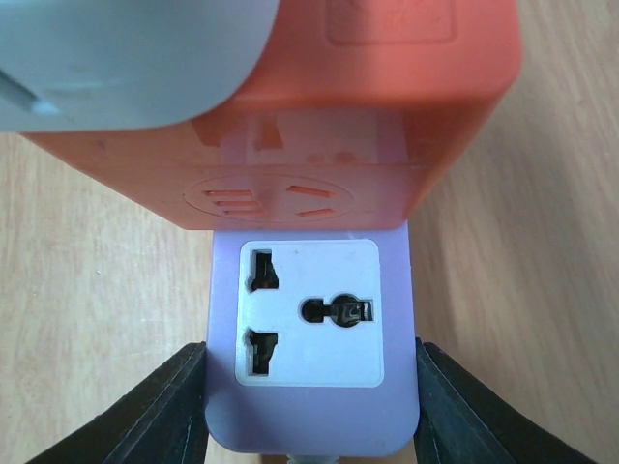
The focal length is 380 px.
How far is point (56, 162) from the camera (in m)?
0.140
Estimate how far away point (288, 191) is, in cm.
6.5
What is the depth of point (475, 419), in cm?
5.6
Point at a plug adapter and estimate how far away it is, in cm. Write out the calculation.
Pixel: (312, 376)
Edges: (207, 346), (413, 340)
Size in the image = √((413 - 207)² + (346 - 340)²) = 206 px
Actual size ≈ 4.7 cm
Depth = focal length × actual size / size in the image = 380 × 4.7 / 206 = 8.7 cm
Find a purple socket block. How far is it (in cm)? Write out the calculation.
Pixel: (312, 420)
Edges: (207, 347), (414, 339)
Size in the image = √((414 - 207)² + (347 - 339)²) = 207 px
Actual size ≈ 4.7 cm
Depth = focal length × actual size / size in the image = 380 × 4.7 / 207 = 8.6 cm
